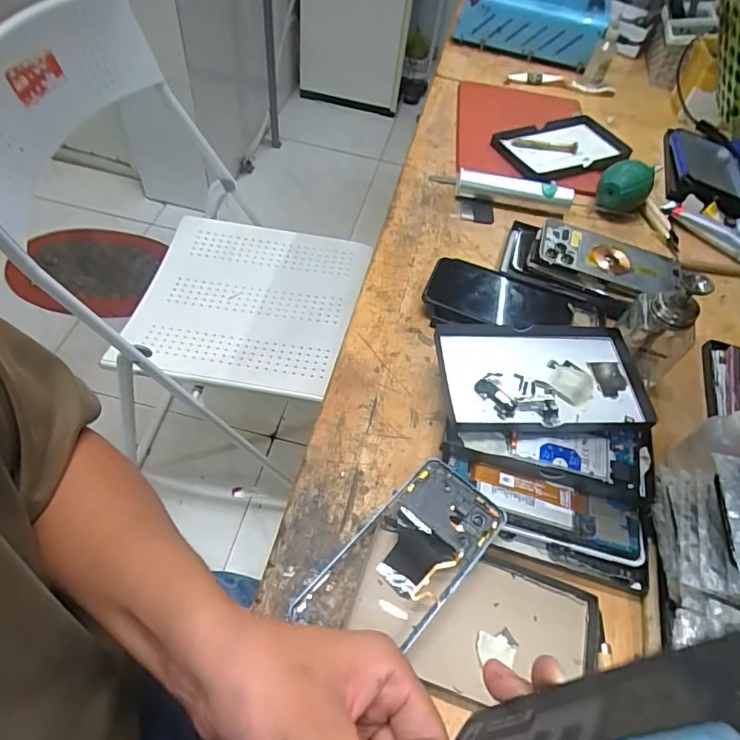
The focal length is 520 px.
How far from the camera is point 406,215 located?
1.996ft

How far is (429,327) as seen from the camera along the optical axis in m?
0.52

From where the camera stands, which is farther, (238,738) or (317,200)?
(317,200)

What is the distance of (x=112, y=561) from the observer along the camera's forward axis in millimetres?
301

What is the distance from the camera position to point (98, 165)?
4.637 ft

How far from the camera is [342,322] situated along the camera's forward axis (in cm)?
85.6

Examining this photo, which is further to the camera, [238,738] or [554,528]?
[554,528]

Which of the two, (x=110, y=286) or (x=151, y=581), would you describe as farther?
(x=110, y=286)

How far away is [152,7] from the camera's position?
42.40 inches

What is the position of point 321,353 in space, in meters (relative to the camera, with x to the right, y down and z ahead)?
(-0.077, -0.027, 0.824)

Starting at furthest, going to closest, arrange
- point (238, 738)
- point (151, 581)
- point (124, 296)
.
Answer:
point (124, 296)
point (151, 581)
point (238, 738)

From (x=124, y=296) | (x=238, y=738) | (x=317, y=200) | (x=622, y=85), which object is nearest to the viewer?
(x=238, y=738)

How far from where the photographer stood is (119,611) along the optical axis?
29.0 centimetres

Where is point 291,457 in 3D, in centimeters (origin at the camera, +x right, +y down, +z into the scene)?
(-18.0, 19.9, 118.2)

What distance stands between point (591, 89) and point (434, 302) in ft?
1.73

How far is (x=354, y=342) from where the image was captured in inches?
19.83

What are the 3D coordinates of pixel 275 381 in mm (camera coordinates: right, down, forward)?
(-144, 17, 794)

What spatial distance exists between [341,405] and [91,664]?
0.839ft

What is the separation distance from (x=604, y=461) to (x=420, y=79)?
5.584ft

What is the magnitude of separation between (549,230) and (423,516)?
349 millimetres

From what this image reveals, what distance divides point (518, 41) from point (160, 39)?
0.80 metres

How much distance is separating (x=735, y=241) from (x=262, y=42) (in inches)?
59.22

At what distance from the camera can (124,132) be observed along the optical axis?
136.0 cm
